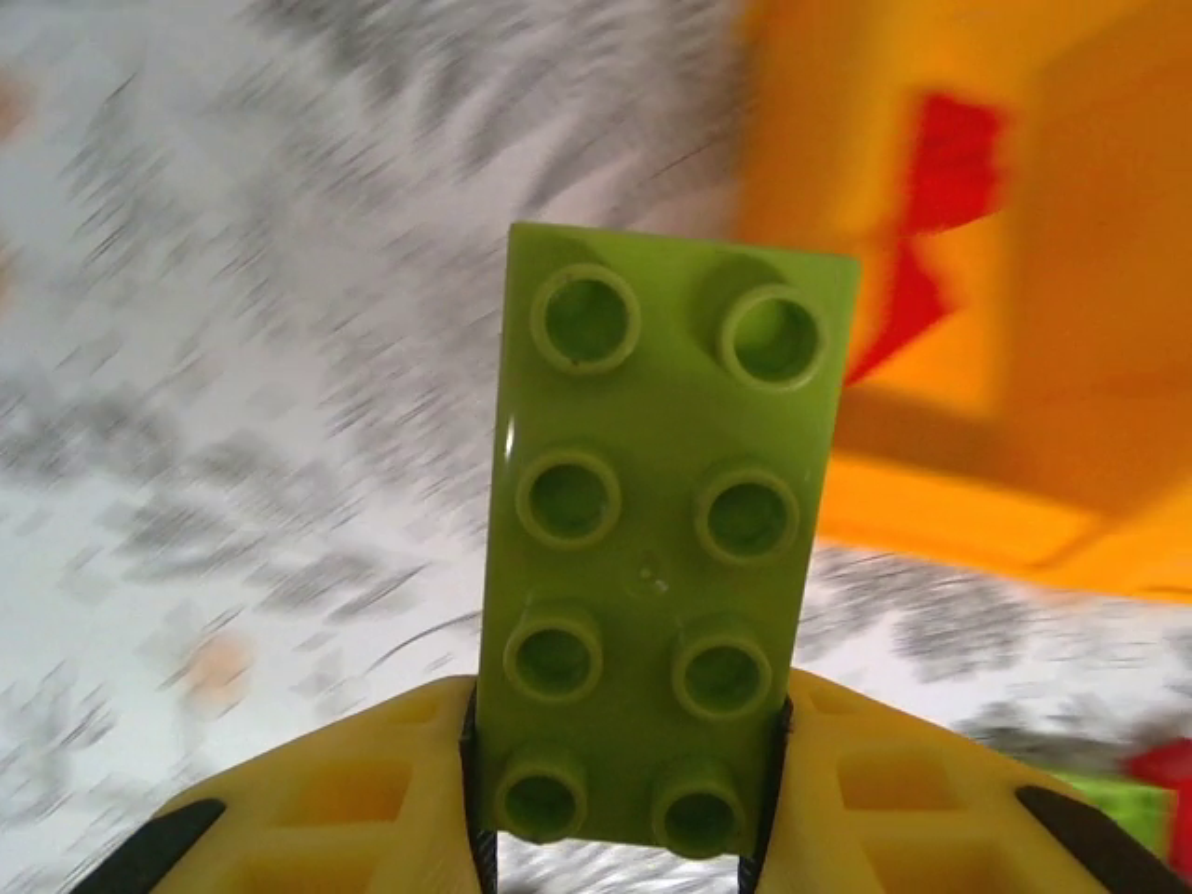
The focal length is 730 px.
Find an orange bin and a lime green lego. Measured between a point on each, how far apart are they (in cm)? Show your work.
Orange bin: at (991, 149), depth ≈ 21.4 cm
Lime green lego: at (673, 367), depth ≈ 7.2 cm
Difference across the image ≈ 13.6 cm
Depth difference = 21.4 − 7.2 = 14.2 cm
Distance = √(difference across the image² + depth difference²) = √(13.6² + 14.2²) = 19.7 cm
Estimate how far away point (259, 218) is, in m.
0.174
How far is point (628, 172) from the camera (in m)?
0.201
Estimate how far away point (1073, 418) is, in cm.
20.2
